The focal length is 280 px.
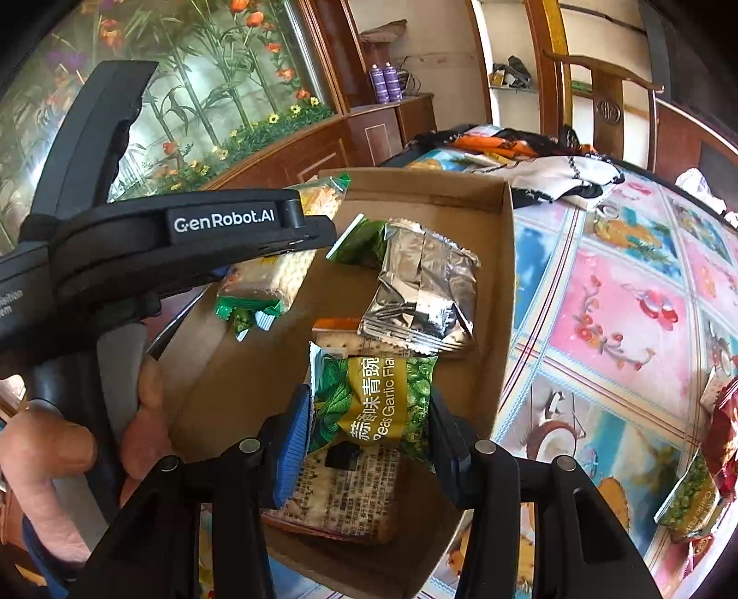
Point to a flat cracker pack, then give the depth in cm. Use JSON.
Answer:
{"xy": [351, 489], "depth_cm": 10.6}

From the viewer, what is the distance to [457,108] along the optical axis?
46.53 inches

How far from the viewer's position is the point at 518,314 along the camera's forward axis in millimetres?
170

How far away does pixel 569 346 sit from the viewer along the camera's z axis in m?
0.144

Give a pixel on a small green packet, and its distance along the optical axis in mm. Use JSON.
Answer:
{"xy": [362, 239], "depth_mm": 198}

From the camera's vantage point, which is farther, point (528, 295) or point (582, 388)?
point (528, 295)

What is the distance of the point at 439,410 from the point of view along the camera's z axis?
92mm

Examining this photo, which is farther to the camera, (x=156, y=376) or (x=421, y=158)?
(x=421, y=158)

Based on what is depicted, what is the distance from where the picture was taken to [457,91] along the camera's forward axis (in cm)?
109.8

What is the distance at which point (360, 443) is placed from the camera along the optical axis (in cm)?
10.8

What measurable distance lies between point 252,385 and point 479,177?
0.250 meters

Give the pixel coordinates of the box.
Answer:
(505, 276)

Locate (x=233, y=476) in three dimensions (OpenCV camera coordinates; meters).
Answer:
(-0.034, 0.041, 0.060)

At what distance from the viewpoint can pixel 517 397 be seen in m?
0.136

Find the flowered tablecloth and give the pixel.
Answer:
(614, 313)

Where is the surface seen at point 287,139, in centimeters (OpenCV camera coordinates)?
(-29.6, -68.6, 90.2)

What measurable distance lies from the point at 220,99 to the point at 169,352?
1030mm

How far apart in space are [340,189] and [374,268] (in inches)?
2.58

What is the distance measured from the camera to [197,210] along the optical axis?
2.40 inches

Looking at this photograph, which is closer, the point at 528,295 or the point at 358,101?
the point at 528,295

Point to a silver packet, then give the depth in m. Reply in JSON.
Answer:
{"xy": [425, 295], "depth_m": 0.145}

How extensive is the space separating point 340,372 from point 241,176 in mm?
951
